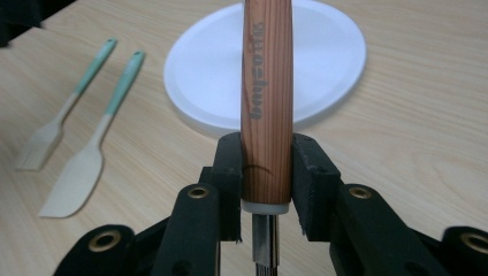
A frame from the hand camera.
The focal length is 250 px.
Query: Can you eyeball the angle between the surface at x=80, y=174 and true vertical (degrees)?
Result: 88 deg
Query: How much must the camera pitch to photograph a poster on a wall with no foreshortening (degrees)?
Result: 55 deg
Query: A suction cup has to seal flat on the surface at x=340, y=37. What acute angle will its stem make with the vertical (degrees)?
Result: 3 deg
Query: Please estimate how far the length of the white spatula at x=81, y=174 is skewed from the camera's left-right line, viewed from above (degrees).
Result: 80 deg
